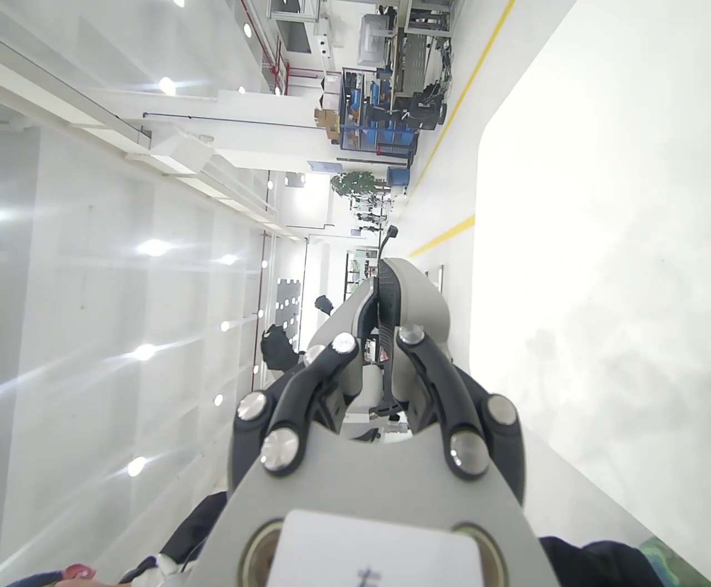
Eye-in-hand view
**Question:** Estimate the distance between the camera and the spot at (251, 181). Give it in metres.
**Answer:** 6.56

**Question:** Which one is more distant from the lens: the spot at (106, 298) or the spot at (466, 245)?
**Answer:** spot at (106, 298)

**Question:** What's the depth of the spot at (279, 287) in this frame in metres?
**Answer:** 7.33

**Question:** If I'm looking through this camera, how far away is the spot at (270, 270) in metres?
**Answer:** 7.33

